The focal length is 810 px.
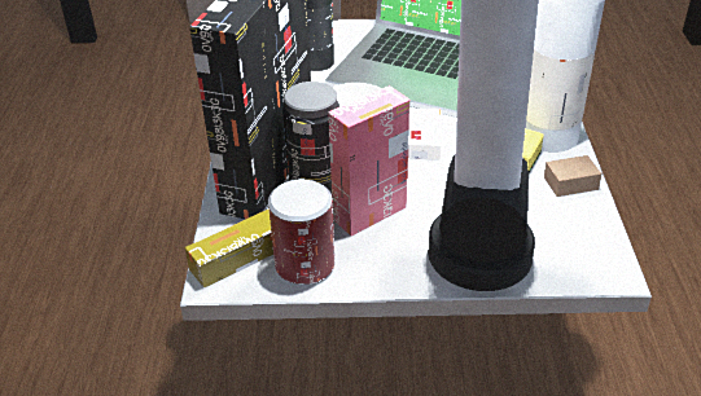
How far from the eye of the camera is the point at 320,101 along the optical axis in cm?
101.9

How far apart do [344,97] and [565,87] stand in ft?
1.134

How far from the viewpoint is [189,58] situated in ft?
9.155

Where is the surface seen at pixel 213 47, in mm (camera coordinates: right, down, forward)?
(-155, -170, 913)

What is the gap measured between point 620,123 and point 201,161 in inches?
49.41

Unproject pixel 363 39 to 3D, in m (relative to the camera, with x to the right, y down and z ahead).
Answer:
(0.023, -0.278, 1.415)

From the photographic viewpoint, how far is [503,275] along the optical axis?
95.0 cm

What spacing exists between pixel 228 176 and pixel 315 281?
7.06 inches

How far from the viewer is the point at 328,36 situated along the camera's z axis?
1.327 meters

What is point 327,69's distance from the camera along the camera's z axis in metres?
1.363

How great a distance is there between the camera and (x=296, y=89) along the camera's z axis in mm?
1041

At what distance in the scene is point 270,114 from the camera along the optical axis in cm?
103.6

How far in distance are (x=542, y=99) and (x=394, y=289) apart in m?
0.360

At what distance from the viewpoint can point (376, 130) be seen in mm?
968
